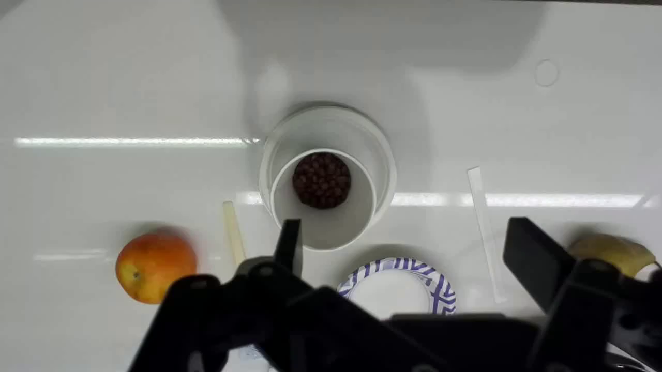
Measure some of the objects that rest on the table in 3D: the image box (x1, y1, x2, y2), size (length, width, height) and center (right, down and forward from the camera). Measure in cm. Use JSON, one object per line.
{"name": "white bowl", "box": [259, 106, 397, 225], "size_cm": [14.2, 11.5, 4.7], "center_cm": [0.0, -2.2, 39.0]}

